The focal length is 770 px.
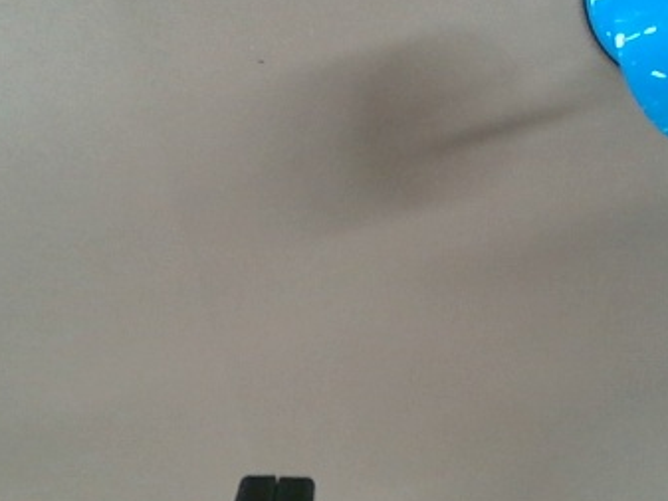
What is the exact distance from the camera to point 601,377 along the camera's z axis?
2.104 ft

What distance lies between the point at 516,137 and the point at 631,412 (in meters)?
0.261

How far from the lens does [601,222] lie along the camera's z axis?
0.607m

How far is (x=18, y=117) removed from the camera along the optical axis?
0.548 meters

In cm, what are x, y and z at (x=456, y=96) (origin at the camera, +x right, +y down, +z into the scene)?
(9.2, -11.6, 57.2)

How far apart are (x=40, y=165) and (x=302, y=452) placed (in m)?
0.306

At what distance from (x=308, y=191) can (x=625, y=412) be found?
1.089ft

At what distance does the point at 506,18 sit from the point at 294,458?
1.262 ft

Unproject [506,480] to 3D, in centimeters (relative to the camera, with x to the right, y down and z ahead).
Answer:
(14.8, 19.7, 65.8)

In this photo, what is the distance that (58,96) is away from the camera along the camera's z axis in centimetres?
54.6

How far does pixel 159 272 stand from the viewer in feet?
1.920

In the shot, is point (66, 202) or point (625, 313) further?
point (625, 313)

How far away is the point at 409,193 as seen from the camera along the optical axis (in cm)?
58.8

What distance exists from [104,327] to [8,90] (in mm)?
189

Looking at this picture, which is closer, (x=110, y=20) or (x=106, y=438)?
(x=110, y=20)

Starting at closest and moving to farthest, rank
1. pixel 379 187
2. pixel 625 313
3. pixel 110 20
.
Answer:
pixel 110 20
pixel 379 187
pixel 625 313

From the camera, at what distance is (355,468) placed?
0.643 metres

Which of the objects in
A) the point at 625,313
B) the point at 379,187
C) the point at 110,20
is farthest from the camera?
the point at 625,313

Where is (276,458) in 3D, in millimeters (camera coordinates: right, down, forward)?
(-48, 172, 633)

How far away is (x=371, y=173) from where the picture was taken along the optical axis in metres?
0.581

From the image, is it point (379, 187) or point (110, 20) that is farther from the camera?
point (379, 187)

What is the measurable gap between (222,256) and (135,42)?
0.168 meters

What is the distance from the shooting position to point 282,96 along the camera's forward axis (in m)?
0.561
